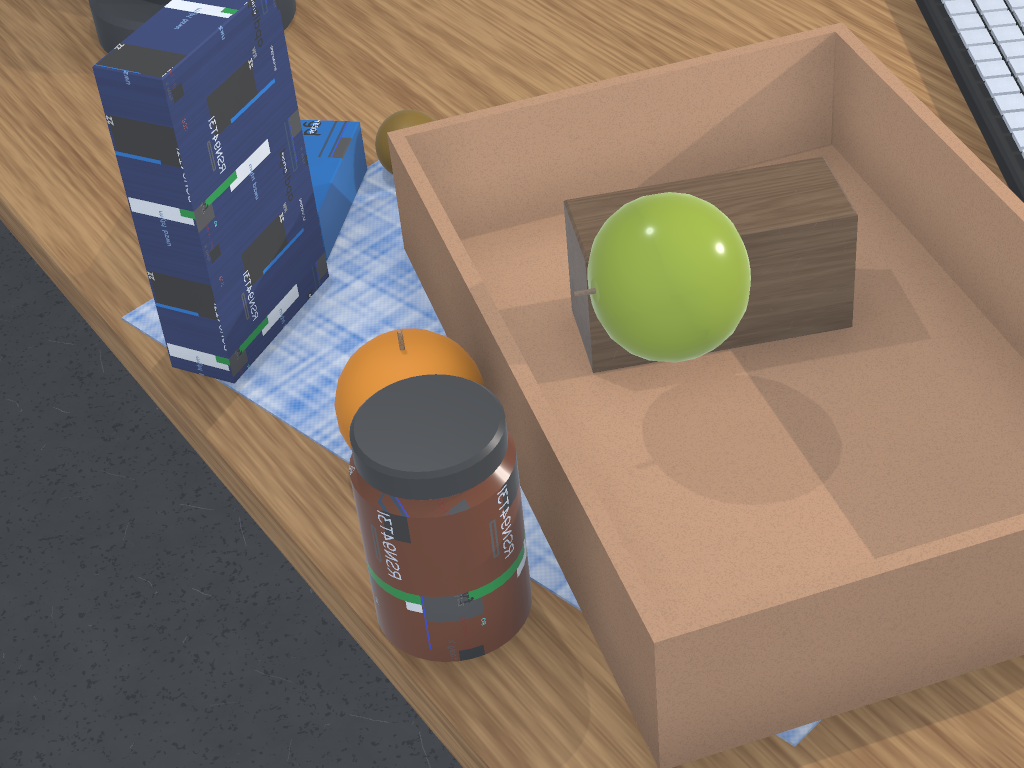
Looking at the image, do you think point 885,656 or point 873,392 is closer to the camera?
point 885,656

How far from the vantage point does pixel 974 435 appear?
0.82 meters

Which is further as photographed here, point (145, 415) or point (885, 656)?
point (145, 415)

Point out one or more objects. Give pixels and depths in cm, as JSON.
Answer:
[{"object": "jar", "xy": [441, 517], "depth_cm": 69.0}]

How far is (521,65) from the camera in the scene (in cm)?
112.4

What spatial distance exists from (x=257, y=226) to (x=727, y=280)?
9.83 inches

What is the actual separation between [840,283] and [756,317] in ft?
0.14

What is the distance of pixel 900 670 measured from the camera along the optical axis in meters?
0.71

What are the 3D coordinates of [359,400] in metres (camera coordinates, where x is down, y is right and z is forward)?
(0.007, -0.069, 0.802)

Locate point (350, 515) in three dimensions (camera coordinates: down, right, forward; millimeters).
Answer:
(61, -75, 824)

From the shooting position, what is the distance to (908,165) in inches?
36.58

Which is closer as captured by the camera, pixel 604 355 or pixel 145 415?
pixel 604 355

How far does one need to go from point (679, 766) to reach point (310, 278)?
365 mm

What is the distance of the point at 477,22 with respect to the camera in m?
1.17

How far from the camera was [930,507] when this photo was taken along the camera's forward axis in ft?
2.60

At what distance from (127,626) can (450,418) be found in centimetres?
124.2

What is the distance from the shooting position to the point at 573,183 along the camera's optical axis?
0.98 m

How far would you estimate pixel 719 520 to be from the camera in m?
0.80
